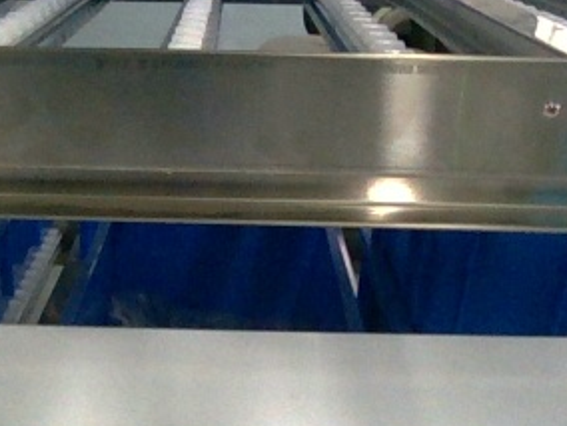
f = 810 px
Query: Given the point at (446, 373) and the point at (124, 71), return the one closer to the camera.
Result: the point at (124, 71)
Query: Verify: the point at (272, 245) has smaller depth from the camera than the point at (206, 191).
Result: no
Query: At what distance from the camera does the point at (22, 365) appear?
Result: 470 millimetres
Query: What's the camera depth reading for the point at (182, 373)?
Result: 473 millimetres
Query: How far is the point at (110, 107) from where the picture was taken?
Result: 429 millimetres
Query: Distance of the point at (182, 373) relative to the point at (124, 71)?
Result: 180 millimetres
